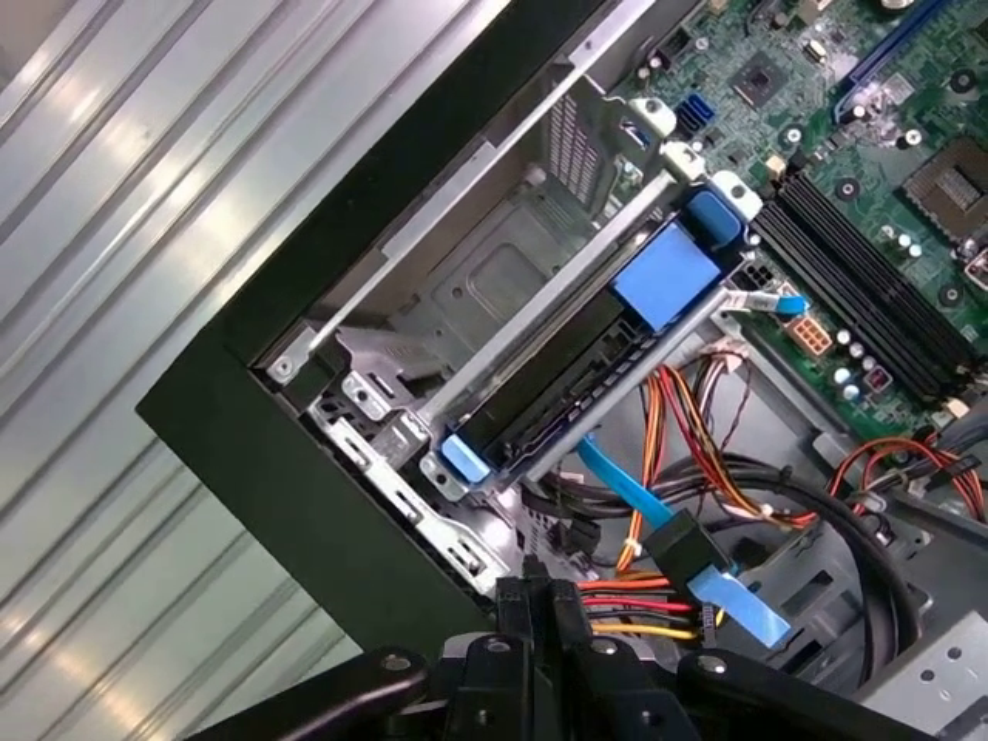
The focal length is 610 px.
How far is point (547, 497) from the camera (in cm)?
28.7
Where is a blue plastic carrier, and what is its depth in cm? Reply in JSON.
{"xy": [669, 277], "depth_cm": 18.3}
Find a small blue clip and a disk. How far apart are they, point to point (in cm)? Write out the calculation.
Small blue clip: at (465, 457), depth ~ 18.7 cm
Disk: at (556, 371), depth ~ 19.2 cm
Gap across the image ~ 3.9 cm
Depth gap = 19.2 - 18.7 = 0.5 cm
Total distance = sqrt(gap across the image**2 + depth gap**2) = sqrt(3.9**2 + 0.5**2) = 3.9 cm
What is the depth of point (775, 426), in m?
0.329
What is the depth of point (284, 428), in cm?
17.9
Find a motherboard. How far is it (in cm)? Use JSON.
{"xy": [865, 186], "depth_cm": 30.7}
